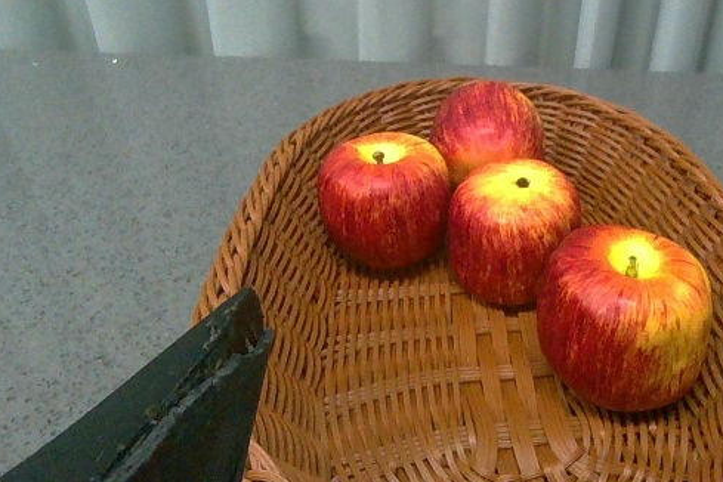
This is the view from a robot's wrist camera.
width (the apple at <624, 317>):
6.7 centimeters
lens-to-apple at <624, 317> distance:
21.3 centimeters
